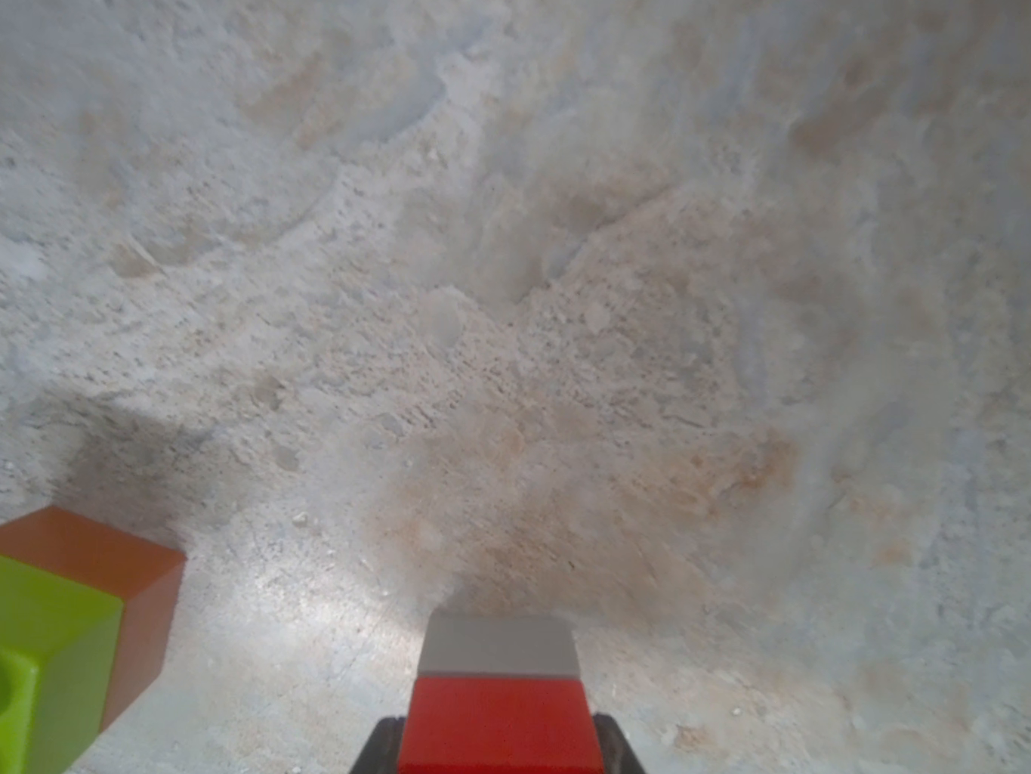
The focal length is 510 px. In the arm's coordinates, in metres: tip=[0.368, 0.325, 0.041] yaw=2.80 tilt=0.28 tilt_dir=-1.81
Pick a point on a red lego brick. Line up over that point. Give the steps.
Red lego brick: at (498, 751)
Going straight down, the gripper lands at: (494, 739)
Error right in the image ≈ 0.001 m
Error up in the image ≈ 0.012 m (measured parallel to the ground, though from here the point appears below the landing spot)
Image right, in the arm's axes = (cos(yaw), sin(yaw)) = (cos(2.80), sin(2.80)) = (-0.942, 0.335)
Image up, in the arm's axes = (-sin(yaw), cos(yaw)) = (-0.335, -0.942)
Move = error right · image right + error up · image up = 0.001 · (-0.942, 0.335) + 0.012 · (-0.335, -0.942) = (-0.005, -0.011) m
New position = tip + move = (0.368, 0.325) + (-0.005, -0.011) = (0.363, 0.314) m
Distance to move = √((-0.005)² + (-0.011)²) = 0.012 m
Already lined up (within 0.02 m)? 0.012 < 0.02, so yes
